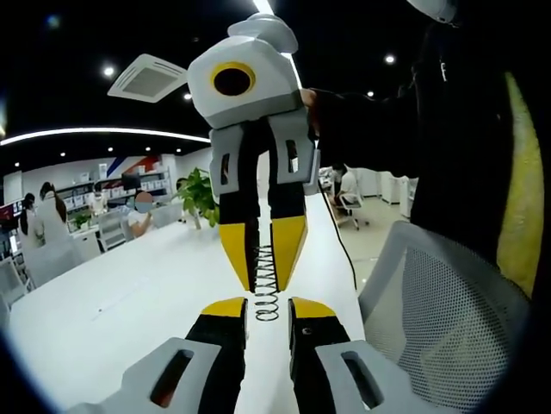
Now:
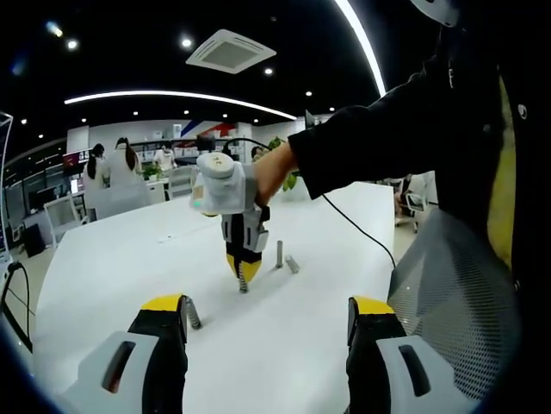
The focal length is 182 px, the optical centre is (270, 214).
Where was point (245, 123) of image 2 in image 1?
[168, 154]
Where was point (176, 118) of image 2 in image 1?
[101, 157]
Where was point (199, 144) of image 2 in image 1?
[125, 183]
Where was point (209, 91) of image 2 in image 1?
[131, 124]
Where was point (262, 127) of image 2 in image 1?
[185, 156]
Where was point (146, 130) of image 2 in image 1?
[74, 173]
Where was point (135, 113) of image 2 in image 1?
[62, 154]
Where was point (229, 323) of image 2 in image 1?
out of view
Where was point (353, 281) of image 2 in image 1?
hidden
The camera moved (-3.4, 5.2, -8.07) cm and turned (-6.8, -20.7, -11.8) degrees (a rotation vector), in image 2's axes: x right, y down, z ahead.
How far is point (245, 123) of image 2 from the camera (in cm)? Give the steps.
In image 1: (168, 154)
Lens distortion: too large to triangulate
Depth ≈ 629.7 cm
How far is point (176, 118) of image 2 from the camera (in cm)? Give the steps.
In image 1: (101, 157)
Lens distortion: too large to triangulate
Depth ≈ 473.4 cm
